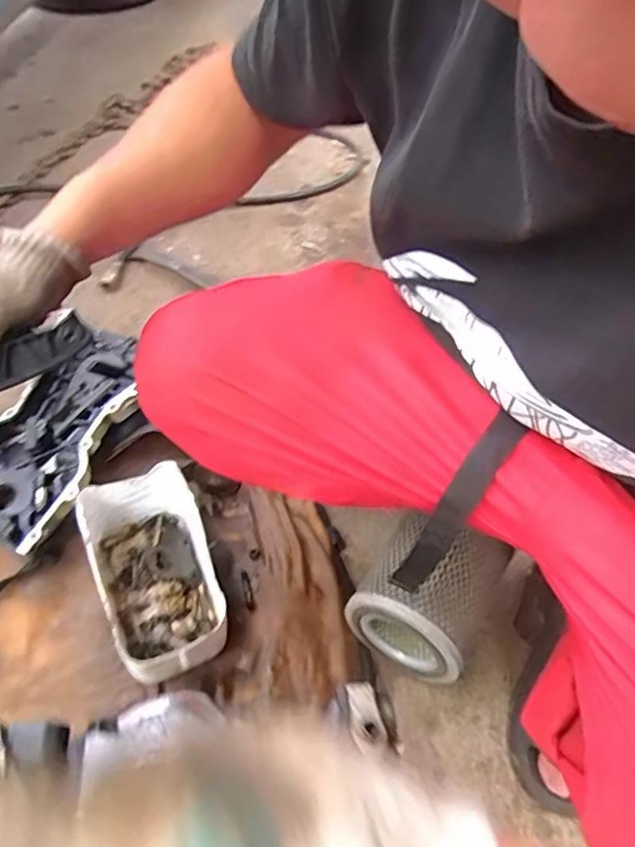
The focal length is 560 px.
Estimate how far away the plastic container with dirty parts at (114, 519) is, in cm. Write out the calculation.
Endpoints: (125, 479), (184, 673)
Real span ≈ 22.8 cm
Apparent span = √((184 - 125)² + (673 - 479)²) = 203 px
Distance from the camera = focal length · real span / apparent span = 560 · 22.8 / 203 = 62.9 cm
